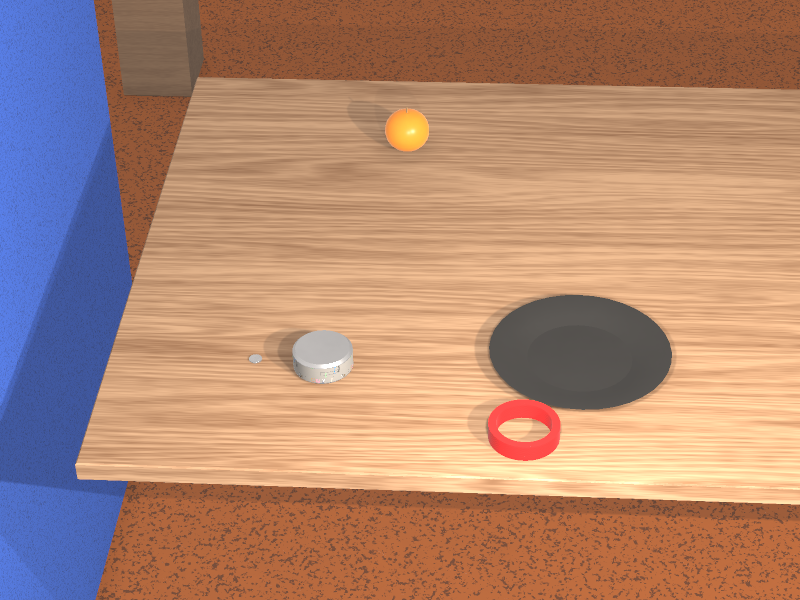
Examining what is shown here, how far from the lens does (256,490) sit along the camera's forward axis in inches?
133.71

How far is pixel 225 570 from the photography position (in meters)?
3.23

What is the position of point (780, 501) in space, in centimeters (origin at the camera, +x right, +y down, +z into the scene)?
(49.7, 26.3, 224.8)

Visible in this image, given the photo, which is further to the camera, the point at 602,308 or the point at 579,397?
the point at 602,308

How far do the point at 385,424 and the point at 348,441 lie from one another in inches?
2.36

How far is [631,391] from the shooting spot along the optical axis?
7.776 ft

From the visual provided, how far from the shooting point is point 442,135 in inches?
115.32

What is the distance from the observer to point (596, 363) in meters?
2.43

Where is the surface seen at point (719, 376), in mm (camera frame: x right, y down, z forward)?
(448, 107, 2414)

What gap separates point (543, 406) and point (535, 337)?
0.17 meters

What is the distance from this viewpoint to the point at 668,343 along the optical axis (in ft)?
8.02

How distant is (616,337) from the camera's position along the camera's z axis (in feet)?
8.14

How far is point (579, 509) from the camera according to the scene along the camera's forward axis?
3.34 metres

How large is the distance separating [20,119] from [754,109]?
124.8 centimetres

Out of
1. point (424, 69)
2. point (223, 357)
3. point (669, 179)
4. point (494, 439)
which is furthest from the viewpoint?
point (424, 69)

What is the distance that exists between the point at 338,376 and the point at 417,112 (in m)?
0.63

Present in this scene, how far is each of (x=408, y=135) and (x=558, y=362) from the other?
0.58 m

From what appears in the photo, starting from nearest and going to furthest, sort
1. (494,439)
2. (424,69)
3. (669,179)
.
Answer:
(494,439) → (669,179) → (424,69)

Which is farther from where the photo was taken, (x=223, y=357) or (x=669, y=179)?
(x=669, y=179)

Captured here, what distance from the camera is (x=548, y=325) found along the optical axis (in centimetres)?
250.1

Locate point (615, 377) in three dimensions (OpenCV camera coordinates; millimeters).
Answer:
(301, 108, 2409)

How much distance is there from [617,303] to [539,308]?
11.5 cm
